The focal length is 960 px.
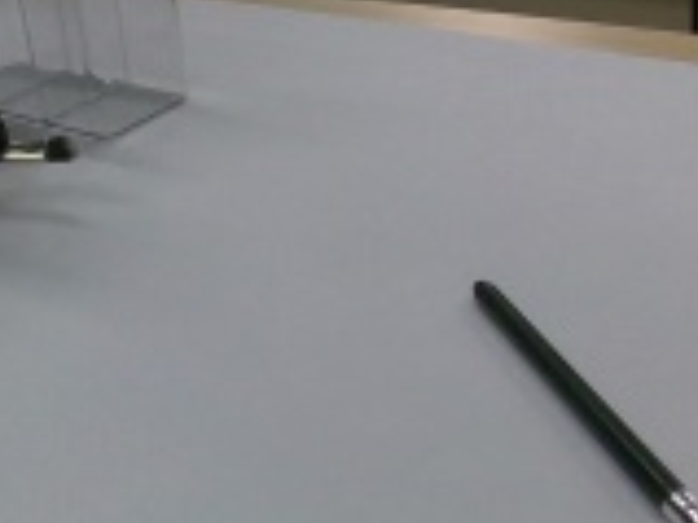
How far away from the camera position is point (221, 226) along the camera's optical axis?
0.356 m

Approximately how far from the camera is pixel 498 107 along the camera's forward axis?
0.441 metres

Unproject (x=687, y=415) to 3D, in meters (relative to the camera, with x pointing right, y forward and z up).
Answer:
(0.086, 0.258, -0.040)

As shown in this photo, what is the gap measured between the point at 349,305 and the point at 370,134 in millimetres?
136

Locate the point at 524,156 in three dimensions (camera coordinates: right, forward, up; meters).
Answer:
(0.067, 0.396, 0.041)

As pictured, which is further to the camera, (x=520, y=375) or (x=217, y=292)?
(x=217, y=292)

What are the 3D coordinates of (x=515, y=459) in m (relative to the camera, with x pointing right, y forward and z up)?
(0.041, 0.243, -0.050)

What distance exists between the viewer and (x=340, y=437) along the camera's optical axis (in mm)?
252

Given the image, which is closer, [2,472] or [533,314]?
[2,472]

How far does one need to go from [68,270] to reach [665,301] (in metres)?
0.196

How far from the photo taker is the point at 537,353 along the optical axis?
27.4 centimetres

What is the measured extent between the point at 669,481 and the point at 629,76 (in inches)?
10.87

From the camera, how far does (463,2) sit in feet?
5.541

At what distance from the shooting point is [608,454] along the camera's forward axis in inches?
9.65

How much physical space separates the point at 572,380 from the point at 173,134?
239 millimetres

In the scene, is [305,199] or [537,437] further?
[305,199]

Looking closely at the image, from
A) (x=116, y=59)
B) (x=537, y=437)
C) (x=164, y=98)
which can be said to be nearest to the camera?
(x=537, y=437)

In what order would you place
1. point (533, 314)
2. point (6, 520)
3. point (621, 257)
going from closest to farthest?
point (6, 520) < point (533, 314) < point (621, 257)

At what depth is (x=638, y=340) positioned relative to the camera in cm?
28.7

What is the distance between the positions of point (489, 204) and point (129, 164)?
152mm

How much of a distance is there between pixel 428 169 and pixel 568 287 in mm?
97

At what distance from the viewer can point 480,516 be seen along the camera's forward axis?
0.744ft

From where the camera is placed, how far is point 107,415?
0.860 ft
